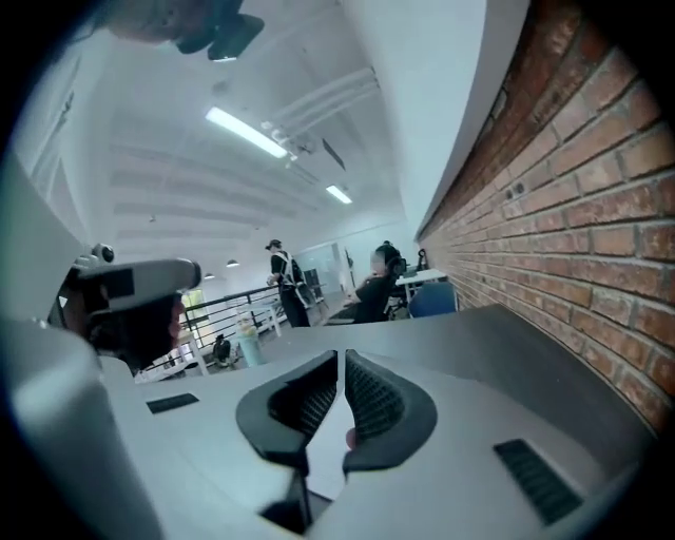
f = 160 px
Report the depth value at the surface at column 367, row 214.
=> It's roughly 516.6 centimetres from the lens.
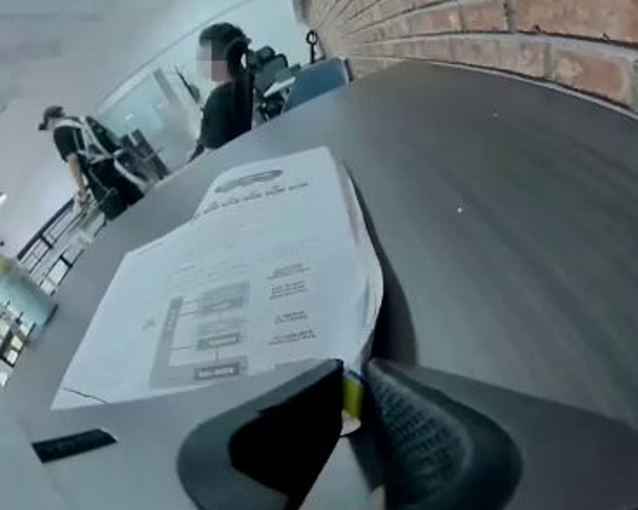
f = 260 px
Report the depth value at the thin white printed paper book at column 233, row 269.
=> It's roughly 19.1 centimetres from the lens.
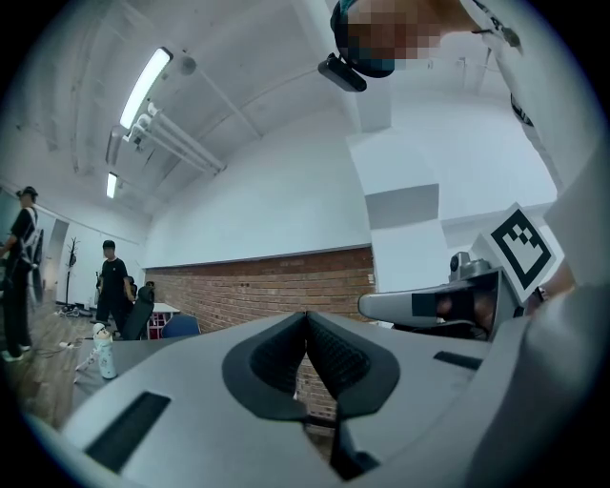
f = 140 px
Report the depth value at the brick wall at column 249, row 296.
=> It's roughly 126.6 centimetres from the lens.
